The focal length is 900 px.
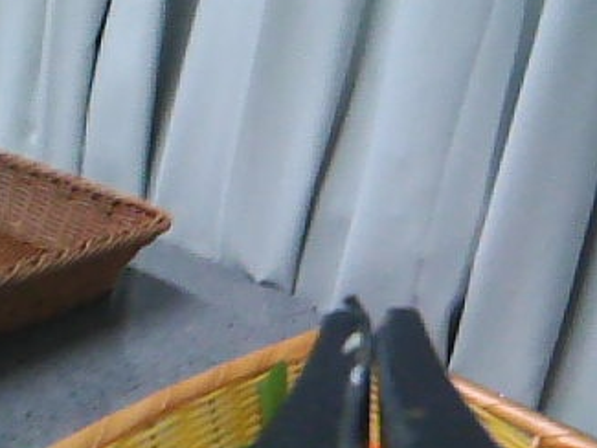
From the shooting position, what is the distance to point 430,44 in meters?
0.69

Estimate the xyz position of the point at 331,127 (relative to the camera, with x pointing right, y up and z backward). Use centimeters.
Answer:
(2.9, 8.5, -79.1)

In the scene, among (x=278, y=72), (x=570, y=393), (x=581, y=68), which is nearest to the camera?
(x=581, y=68)

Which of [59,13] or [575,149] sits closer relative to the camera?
[575,149]

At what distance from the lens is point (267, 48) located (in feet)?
2.57

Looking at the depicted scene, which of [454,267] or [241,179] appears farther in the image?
[241,179]

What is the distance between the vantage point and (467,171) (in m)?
0.69

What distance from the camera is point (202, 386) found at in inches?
19.60

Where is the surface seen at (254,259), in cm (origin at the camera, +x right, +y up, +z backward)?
(-4.0, -3.2, -84.0)

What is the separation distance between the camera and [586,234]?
2.258 ft

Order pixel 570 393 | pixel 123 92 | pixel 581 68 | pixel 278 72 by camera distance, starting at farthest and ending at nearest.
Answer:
pixel 123 92 → pixel 278 72 → pixel 570 393 → pixel 581 68

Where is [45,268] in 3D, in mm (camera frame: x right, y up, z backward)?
(-162, -27, -602)

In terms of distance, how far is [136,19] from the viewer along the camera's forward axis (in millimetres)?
856

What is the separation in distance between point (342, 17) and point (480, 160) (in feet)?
0.59

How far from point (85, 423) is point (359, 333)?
19.36 inches

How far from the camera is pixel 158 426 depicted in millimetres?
466

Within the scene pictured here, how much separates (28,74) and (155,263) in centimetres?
28.7

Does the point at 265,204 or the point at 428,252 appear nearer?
the point at 428,252

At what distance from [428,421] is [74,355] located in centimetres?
58.2

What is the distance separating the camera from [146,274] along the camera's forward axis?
0.80 meters

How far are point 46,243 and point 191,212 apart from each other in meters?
0.14

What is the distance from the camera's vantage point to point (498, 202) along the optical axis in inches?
26.89

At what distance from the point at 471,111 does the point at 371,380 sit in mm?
612
